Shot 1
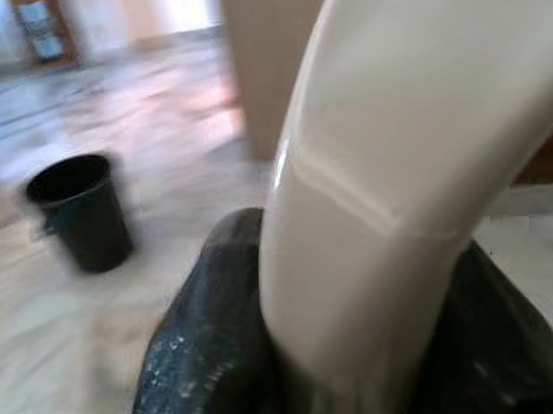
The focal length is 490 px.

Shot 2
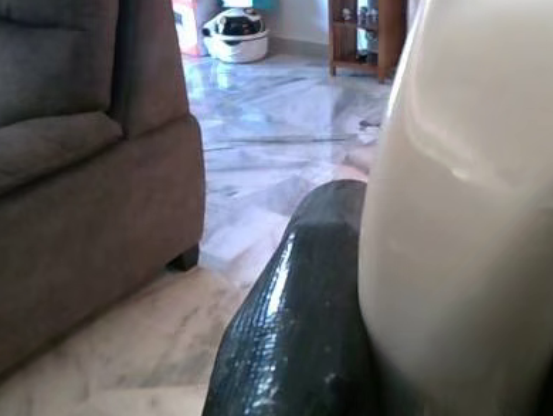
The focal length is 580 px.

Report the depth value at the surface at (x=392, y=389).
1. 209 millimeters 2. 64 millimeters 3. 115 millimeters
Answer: 2.
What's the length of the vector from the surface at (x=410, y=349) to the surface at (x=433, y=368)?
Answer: 3 millimeters
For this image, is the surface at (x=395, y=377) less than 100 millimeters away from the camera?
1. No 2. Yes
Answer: 2.
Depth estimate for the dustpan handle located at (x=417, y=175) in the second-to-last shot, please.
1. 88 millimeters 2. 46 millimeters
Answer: 1.
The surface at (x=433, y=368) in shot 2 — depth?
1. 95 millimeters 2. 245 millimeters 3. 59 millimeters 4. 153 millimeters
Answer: 3.
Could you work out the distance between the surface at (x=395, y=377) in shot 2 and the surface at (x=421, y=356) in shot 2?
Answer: 5 millimeters
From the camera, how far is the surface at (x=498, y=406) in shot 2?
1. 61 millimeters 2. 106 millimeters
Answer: 1.
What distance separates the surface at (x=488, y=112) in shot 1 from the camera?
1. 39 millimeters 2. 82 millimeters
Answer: 2.
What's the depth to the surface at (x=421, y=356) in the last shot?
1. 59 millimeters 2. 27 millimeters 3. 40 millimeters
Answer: 1.
